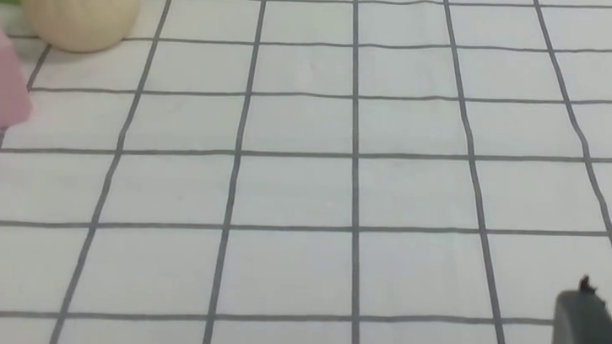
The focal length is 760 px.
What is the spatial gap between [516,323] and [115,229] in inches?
5.82

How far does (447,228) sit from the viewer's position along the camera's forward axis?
28.5 cm

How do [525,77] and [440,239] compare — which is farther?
[525,77]

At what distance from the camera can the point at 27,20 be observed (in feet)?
1.268

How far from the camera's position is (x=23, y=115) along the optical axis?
33.0 centimetres

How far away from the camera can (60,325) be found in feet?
0.855

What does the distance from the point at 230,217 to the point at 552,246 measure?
4.76 inches

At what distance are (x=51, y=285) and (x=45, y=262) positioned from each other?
1.1cm

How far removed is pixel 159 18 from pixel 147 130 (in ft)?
0.276

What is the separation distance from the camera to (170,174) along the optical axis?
309 millimetres

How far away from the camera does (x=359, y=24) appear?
38.2 cm

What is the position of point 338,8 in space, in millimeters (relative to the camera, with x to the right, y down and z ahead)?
(17, -85, 394)

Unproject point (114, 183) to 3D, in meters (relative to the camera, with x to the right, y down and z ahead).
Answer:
(-0.074, 0.004, 0.306)

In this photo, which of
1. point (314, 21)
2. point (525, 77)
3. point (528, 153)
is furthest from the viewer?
point (314, 21)

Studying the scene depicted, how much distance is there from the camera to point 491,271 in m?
0.270

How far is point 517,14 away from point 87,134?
218mm

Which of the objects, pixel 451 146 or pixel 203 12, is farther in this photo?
pixel 203 12

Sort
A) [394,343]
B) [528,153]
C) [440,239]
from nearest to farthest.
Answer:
[394,343] < [440,239] < [528,153]

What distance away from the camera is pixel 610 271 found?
26.8 cm

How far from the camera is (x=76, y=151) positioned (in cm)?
31.9

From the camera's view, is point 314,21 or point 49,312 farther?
point 314,21

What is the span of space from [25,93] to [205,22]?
0.098 meters

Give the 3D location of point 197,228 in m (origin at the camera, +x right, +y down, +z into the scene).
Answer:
(-0.040, 0.021, 0.288)
